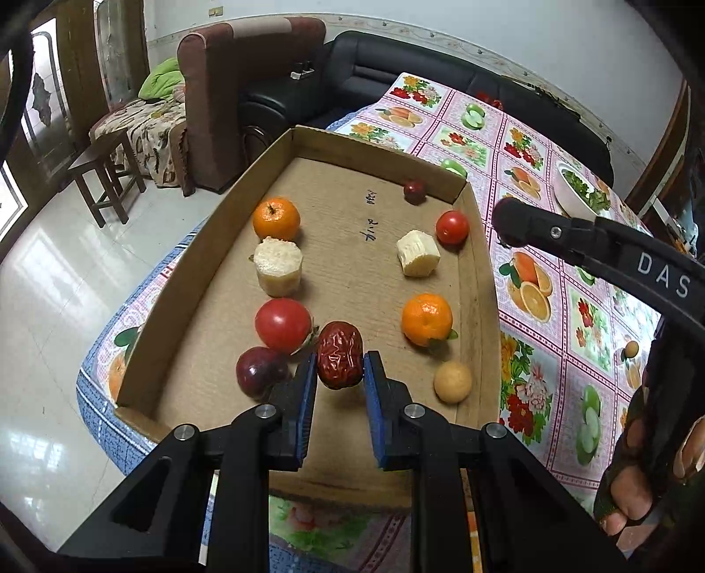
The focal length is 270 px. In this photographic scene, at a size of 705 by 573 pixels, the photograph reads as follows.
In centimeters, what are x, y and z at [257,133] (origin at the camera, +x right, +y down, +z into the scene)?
(-40.1, -75.8, 112.9)

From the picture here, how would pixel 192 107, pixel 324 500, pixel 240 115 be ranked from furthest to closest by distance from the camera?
1. pixel 240 115
2. pixel 192 107
3. pixel 324 500

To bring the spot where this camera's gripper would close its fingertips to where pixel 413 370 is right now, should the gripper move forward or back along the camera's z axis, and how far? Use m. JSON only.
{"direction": "forward", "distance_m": 0.039}

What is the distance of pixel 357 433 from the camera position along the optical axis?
0.143 meters

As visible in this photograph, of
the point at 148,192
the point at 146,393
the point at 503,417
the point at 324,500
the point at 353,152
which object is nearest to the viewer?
the point at 324,500

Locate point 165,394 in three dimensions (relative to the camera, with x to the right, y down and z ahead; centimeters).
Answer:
(-10.8, 6.5, 13.5)

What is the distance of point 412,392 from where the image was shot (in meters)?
0.161

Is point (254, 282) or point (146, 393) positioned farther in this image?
point (254, 282)

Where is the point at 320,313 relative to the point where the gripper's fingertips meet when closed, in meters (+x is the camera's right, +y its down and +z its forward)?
(-0.012, -0.019, 0.051)

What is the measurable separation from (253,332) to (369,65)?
5.179 feet

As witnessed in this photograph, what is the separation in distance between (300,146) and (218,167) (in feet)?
3.932

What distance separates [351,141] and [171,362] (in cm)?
26.0

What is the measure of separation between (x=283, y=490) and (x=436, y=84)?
658mm

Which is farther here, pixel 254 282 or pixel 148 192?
pixel 148 192

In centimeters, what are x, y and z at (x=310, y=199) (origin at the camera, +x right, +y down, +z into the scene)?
(-2.7, -8.4, 24.3)

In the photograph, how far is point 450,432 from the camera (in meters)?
0.065

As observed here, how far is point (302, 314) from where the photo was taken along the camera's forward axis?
0.150 meters

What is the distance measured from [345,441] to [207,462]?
0.095 meters

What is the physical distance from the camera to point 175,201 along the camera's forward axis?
1.316 m

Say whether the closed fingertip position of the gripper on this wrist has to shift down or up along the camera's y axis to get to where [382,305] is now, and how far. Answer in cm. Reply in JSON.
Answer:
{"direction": "up", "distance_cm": 2.3}

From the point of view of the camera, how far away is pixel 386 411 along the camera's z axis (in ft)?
0.261

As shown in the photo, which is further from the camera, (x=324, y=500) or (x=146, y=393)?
(x=146, y=393)

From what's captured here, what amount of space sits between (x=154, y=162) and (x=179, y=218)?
1.542ft

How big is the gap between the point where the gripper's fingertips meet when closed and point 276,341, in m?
0.036

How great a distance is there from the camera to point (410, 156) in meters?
0.256

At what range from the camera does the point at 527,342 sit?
0.200 metres

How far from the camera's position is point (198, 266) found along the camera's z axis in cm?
16.5
